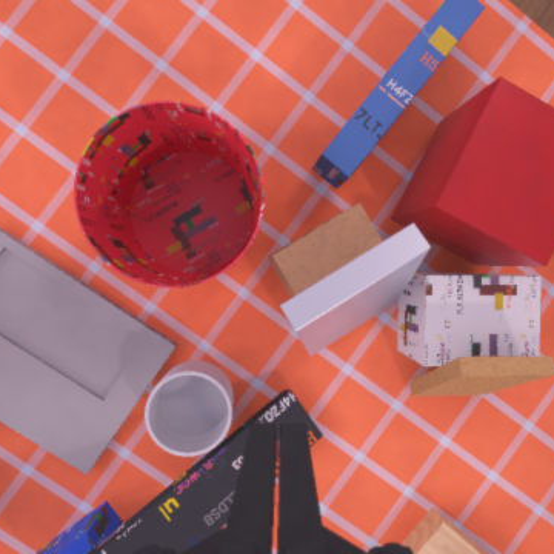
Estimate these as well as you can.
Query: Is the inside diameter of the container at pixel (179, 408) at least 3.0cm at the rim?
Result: yes
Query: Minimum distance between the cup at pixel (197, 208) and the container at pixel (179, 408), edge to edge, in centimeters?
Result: about 6.1cm
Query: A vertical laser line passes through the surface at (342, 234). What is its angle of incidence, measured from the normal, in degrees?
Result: about 0 deg
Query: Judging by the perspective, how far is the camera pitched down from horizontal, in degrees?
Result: about 87 deg
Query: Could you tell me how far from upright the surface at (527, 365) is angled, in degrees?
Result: about 68 deg
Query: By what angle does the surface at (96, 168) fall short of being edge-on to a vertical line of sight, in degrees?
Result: about 1 deg
